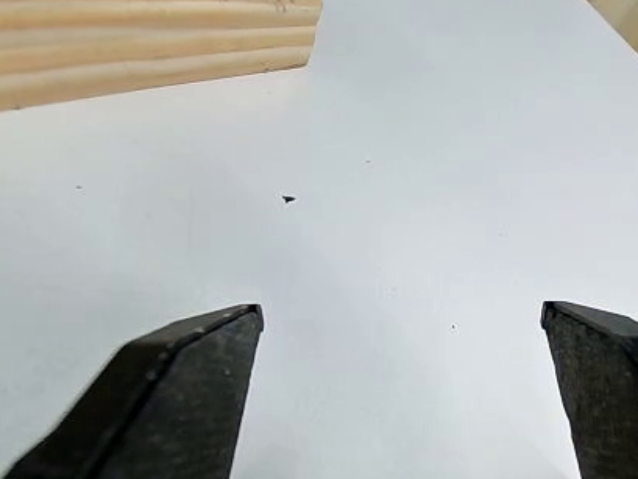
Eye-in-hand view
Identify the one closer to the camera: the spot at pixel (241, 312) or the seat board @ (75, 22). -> the spot at pixel (241, 312)
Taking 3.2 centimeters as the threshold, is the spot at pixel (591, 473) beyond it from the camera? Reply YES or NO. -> YES
